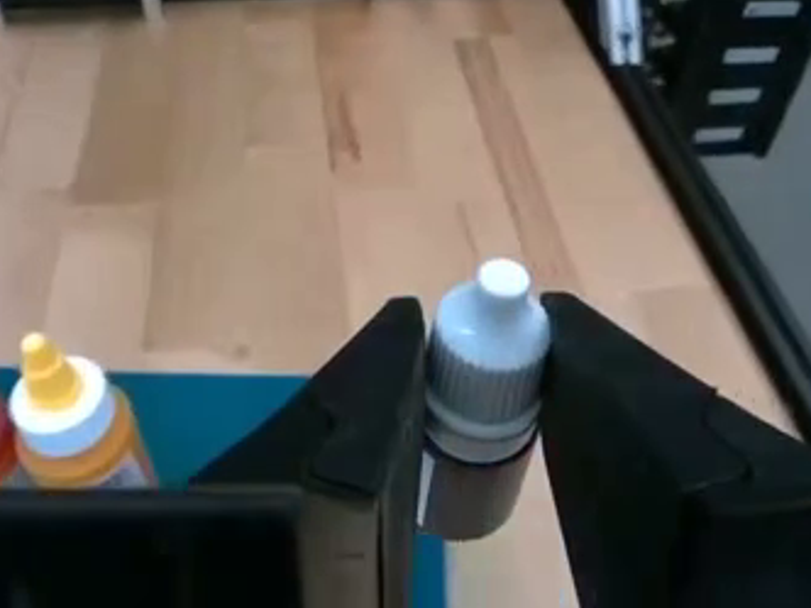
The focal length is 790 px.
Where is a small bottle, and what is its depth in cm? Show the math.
Location: (79, 438)
Opposite edges: (10, 411), (130, 411)
Size in the image = 130 - 10 = 120 px
True size: about 3.5 cm
Depth = focal length * true size / size in the image = 790 * 3.5 / 120 = 23.0 cm
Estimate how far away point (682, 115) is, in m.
0.70
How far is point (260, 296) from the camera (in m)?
0.39
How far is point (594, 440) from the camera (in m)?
0.08
